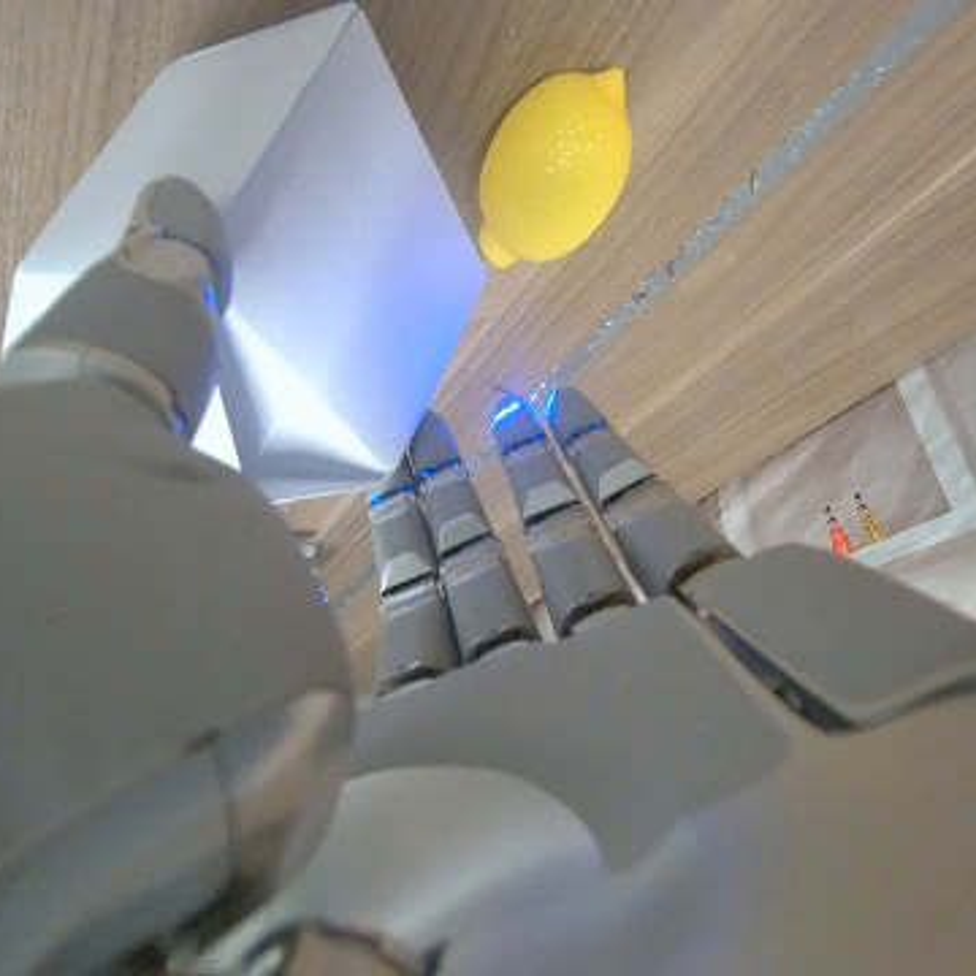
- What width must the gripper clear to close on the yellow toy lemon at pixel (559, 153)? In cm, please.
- 6.2 centimeters
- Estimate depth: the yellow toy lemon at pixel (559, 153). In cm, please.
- 24.9 centimeters
